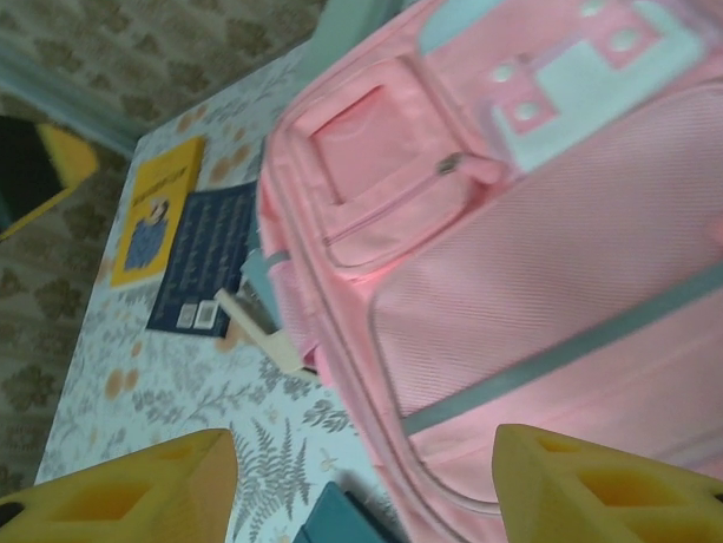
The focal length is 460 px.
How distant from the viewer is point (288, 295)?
35.3 cm

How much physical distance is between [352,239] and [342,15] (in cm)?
28.9

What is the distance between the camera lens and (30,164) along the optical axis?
233 millimetres

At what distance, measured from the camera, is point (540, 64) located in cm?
27.5

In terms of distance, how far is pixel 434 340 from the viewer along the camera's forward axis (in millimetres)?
252

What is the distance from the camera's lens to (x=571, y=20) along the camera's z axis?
271 millimetres

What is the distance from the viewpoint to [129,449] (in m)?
0.513

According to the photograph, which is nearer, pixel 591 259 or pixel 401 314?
pixel 591 259

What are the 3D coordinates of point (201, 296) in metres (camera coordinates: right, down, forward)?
(-0.180, 0.028, 0.516)

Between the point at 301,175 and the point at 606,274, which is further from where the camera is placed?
the point at 301,175

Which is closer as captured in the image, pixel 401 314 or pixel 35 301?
pixel 401 314

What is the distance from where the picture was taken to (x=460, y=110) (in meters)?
0.298

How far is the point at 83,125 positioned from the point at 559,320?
86.0 centimetres

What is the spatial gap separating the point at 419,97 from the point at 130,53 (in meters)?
0.574

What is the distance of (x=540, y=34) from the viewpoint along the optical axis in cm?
28.1

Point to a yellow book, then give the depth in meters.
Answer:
(155,214), 0.643 meters

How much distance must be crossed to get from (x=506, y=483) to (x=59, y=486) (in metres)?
0.075

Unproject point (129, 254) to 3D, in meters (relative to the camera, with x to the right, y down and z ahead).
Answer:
(-0.331, -0.024, 0.649)
